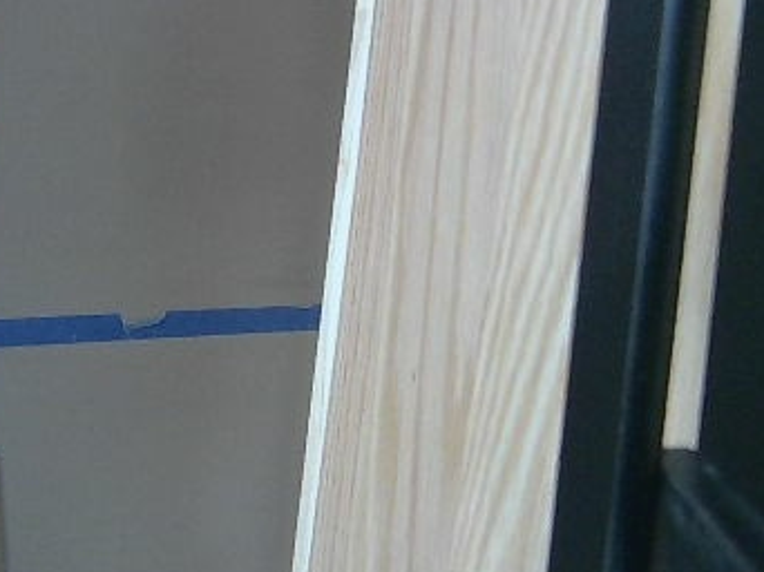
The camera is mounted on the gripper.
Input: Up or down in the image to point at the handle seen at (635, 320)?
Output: up
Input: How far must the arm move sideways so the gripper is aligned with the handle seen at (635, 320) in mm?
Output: 39mm right
